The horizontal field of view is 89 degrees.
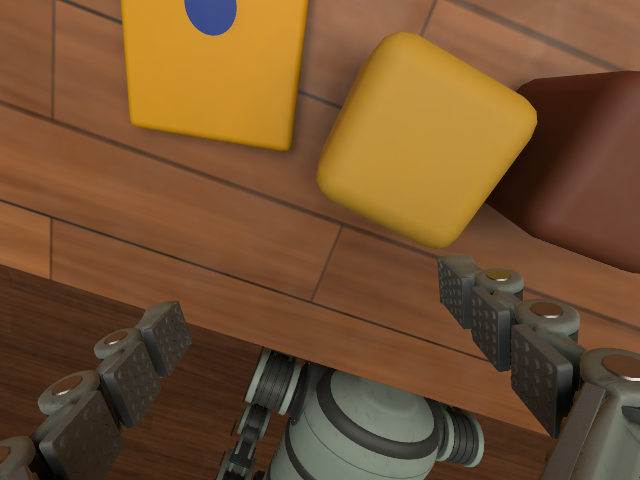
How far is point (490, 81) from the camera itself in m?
0.151

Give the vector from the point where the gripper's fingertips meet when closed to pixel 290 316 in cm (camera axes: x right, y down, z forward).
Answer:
(-2.6, 5.2, 19.1)

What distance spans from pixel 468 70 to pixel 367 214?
8.1 cm

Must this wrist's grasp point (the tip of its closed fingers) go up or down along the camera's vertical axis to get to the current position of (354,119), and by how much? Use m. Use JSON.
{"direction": "up", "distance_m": 0.086}

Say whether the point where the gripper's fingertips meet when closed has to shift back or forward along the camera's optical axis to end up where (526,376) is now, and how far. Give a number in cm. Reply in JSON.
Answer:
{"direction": "back", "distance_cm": 6.1}

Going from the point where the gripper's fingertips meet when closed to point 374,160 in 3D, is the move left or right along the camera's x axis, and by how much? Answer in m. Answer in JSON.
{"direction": "right", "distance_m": 0.031}

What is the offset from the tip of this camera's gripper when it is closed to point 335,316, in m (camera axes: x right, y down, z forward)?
(0.020, 0.051, 0.188)

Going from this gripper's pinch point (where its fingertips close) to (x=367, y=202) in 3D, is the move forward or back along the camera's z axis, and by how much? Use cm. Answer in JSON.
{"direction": "forward", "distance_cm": 2.5}

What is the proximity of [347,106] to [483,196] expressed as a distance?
8.4cm

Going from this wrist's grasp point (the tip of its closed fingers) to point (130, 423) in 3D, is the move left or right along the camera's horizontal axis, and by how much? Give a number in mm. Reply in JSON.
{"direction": "left", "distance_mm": 58}

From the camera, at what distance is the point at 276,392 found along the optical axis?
0.565m

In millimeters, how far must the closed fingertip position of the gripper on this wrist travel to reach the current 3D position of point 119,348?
74

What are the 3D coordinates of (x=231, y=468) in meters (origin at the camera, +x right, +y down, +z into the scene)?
(-0.208, 0.537, 0.769)

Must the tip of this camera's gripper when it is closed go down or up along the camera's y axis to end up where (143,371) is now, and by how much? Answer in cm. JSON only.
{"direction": "down", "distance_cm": 1.9}

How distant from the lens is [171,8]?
0.225 metres

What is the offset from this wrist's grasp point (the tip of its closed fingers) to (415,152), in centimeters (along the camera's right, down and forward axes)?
(5.1, -7.0, 1.2)

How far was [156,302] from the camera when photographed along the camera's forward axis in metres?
0.340

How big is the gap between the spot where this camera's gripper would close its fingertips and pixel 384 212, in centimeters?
6.3

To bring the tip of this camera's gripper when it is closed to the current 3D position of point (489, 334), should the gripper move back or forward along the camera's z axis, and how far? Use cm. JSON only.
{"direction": "back", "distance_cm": 4.2}

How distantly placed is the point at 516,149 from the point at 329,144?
0.091 metres
